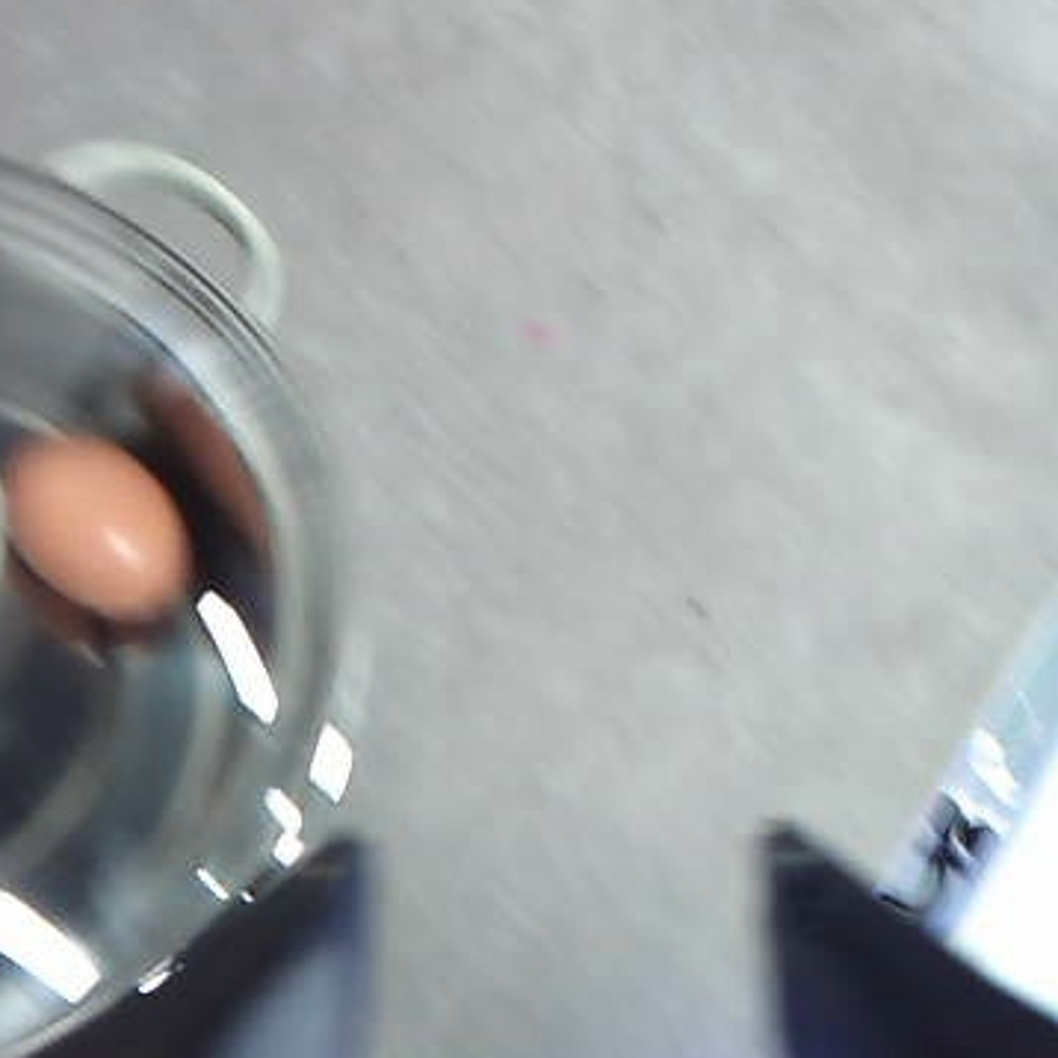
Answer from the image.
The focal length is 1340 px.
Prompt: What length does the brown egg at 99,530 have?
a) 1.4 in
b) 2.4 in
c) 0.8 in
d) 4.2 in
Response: b

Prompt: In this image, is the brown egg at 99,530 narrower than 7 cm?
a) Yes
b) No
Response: a

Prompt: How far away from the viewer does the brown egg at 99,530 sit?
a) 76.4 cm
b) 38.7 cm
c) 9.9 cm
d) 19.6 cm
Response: b

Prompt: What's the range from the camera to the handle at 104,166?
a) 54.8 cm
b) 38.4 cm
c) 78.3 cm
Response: b

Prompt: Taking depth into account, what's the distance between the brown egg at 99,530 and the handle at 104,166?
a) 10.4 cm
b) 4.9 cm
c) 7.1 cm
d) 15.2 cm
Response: a

